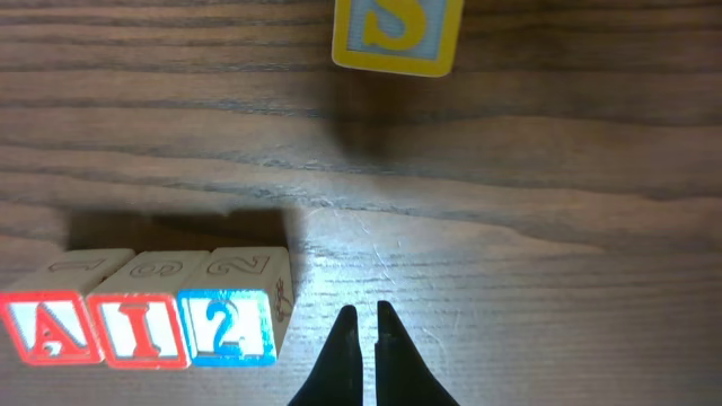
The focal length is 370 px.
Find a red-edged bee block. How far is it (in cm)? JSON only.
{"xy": [131, 302], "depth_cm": 11.6}
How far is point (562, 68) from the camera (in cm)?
11.7
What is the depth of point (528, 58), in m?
0.116
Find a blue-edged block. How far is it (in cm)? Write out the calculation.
Pixel: (227, 321)
Edges: (184, 327), (272, 327)
Apparent size = 272 − 184 = 88 px
Physical size ≈ 2.9 cm
Depth = focal length × physical size ÷ apparent size = 370 × 2.9 ÷ 88 = 12.2 cm
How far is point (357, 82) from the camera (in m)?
0.121
